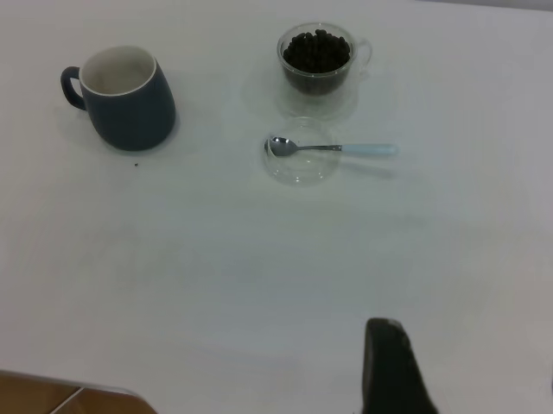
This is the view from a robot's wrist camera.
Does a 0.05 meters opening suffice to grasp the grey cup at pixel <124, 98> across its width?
No.
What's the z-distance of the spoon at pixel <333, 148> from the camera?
Approx. 59.6 centimeters.
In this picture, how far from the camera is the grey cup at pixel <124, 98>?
Approx. 53.5 centimeters.
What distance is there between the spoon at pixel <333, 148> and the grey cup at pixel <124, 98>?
Approx. 23.1 centimeters.
